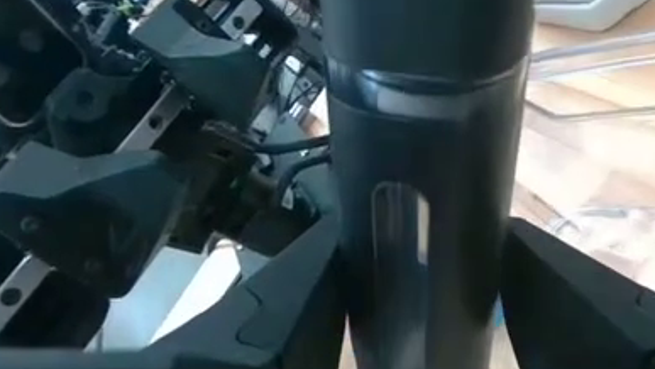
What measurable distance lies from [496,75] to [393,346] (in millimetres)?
47

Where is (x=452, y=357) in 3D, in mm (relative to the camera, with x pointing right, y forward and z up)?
(20, 89, -28)

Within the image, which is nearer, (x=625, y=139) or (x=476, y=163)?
(x=476, y=163)

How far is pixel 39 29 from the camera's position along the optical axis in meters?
0.230

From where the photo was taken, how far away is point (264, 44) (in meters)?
0.280

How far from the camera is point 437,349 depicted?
0.286 feet

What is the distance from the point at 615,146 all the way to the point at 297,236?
0.243 metres

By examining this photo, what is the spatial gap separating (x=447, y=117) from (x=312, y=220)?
37.4 centimetres

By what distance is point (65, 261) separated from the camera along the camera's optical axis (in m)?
0.196

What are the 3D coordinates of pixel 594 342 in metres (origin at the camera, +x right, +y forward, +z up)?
(0.034, 0.069, -0.020)

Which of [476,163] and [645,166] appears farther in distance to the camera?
[645,166]

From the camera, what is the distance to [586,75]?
0.305 meters

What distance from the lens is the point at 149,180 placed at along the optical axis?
0.182 metres

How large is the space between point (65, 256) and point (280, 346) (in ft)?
0.516

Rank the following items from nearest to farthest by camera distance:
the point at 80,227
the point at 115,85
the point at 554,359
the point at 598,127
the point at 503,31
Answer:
1. the point at 503,31
2. the point at 554,359
3. the point at 80,227
4. the point at 115,85
5. the point at 598,127

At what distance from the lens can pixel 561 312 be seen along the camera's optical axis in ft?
0.254

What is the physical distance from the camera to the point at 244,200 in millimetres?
413
